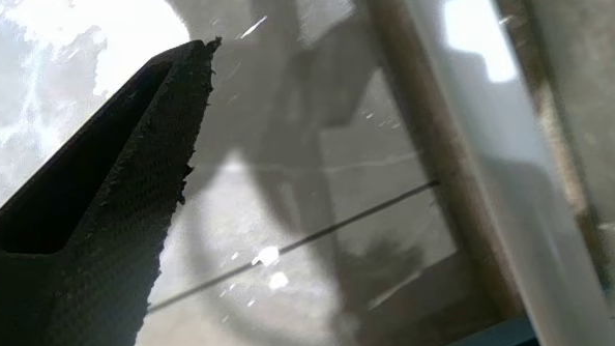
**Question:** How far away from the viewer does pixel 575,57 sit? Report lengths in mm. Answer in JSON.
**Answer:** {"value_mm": 219}

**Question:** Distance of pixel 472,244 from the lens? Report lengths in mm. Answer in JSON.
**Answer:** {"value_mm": 287}

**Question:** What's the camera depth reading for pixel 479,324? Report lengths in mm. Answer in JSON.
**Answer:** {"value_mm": 300}

